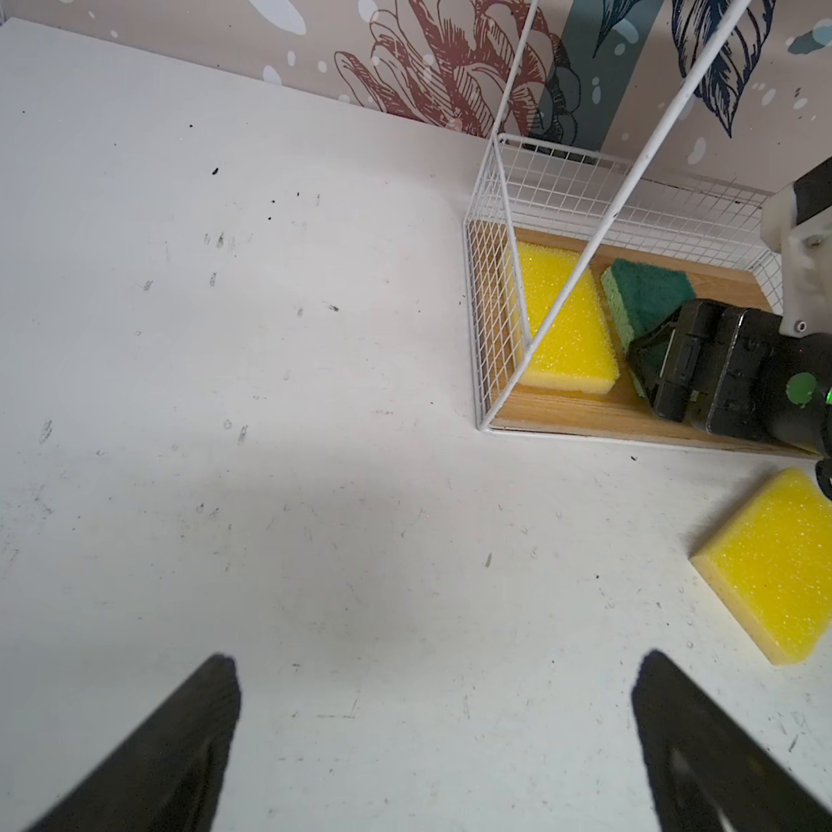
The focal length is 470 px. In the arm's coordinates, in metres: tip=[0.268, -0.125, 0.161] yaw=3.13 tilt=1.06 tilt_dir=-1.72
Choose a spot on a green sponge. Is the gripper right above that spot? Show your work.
Green sponge: pixel (646, 292)
Going straight down, the gripper lands at: (353, 710)
Error right in the picture ≈ 0.207 m
Error up in the picture ≈ 0.261 m
Picture right, in the arm's axes = (cos(yaw), sin(yaw)) = (cos(3.13), sin(3.13)) = (-1.000, 0.012)
Picture up, in the arm's axes = (-sin(yaw), cos(yaw)) = (-0.012, -1.000)
Move = error right · picture right + error up · picture up = 0.207 · (-1.000, 0.012) + 0.261 · (-0.012, -1.000) = (-0.210, -0.259) m
Goal = tip + move = (0.268, -0.125) + (-0.210, -0.259) = (0.058, -0.384) m
Length of the move = √((-0.210)² + (-0.259)²) = 0.333 m
Lined up (within 0.02 m)? 0.333 ≥ 0.02, so no
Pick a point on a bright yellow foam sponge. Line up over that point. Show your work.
Bright yellow foam sponge: pixel (572, 362)
Going straight down, the gripper lands at: (353, 710)
Error right in the picture ≈ 0.128 m
Error up in the picture ≈ 0.184 m
Picture right, in the arm's axes = (cos(yaw), sin(yaw)) = (cos(3.13), sin(3.13)) = (-1.000, 0.012)
Picture up, in the arm's axes = (-sin(yaw), cos(yaw)) = (-0.012, -1.000)
Move = error right · picture right + error up · picture up = 0.128 · (-1.000, 0.012) + 0.184 · (-0.012, -1.000) = (-0.130, -0.182) m
Goal = tip + move = (0.268, -0.125) + (-0.130, -0.182) = (0.138, -0.307) m
Length of the move = √((-0.130)² + (-0.182)²) = 0.224 m
Lined up already (within 0.02 m)? 0.224 ≥ 0.02, so no
